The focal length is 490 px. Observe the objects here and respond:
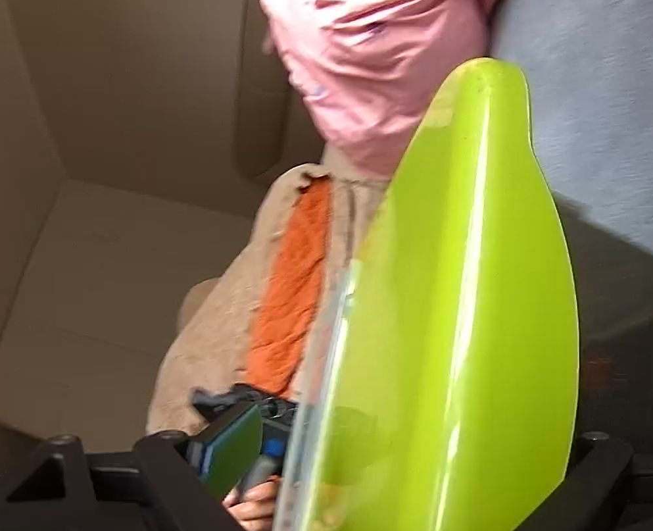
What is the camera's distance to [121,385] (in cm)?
305.5

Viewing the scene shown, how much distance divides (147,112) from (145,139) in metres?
0.261

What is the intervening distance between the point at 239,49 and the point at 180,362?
1.721 meters

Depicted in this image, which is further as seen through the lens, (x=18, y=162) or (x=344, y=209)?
(x=18, y=162)

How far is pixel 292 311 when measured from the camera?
975mm

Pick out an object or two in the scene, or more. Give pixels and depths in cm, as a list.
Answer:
- pink garment [378, 4]: 52.9 cm

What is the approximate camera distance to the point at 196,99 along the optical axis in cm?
261.2

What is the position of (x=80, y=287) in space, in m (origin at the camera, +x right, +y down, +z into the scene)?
(-1.775, 0.129, 3.237)

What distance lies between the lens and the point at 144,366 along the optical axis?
3124mm

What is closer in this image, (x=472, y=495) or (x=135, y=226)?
(x=472, y=495)

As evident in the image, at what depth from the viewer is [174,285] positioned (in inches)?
131.90

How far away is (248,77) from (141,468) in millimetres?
2535

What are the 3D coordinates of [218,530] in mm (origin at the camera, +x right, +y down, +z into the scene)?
(-17, 38, 63)

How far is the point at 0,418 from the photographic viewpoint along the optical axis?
280.3 centimetres

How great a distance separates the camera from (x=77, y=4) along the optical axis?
6.754 feet

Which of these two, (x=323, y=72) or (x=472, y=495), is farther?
(x=323, y=72)

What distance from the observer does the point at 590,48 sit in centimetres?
32.8

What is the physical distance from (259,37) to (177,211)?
5.737ft
